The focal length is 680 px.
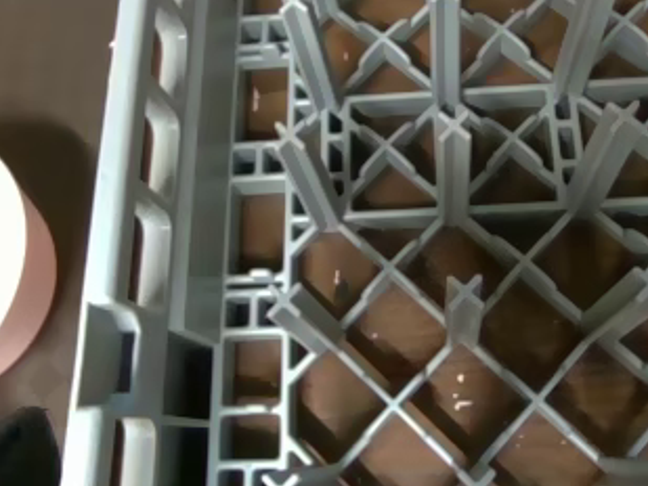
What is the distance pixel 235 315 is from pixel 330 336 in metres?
0.050

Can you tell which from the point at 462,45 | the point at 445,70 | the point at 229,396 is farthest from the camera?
the point at 462,45

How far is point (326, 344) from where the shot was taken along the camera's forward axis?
0.262 m

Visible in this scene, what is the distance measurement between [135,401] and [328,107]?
15.0 centimetres

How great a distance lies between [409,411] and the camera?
0.270m

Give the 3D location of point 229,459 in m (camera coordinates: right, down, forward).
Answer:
(-0.036, 0.085, 0.274)

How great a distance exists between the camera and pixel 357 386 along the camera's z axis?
27.9cm

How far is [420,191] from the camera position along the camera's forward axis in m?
0.294

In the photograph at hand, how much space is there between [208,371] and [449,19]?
0.163 metres

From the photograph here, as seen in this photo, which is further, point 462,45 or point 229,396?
point 462,45

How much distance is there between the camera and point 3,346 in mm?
283

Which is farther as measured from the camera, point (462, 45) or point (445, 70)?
point (462, 45)

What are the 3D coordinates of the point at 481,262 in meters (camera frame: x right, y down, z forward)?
(0.067, 0.008, 0.282)

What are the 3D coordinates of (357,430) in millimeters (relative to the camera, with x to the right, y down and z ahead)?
(14, 75, 274)

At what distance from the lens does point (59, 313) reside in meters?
0.314

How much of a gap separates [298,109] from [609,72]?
14.2 centimetres

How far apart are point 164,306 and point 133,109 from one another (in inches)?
2.66

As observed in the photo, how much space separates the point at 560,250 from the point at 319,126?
0.118m

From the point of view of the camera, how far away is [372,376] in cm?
27.4

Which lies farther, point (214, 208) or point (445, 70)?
point (214, 208)

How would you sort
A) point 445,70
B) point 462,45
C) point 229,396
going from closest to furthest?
1. point 445,70
2. point 229,396
3. point 462,45

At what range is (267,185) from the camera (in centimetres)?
30.3

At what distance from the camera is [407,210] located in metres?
0.284
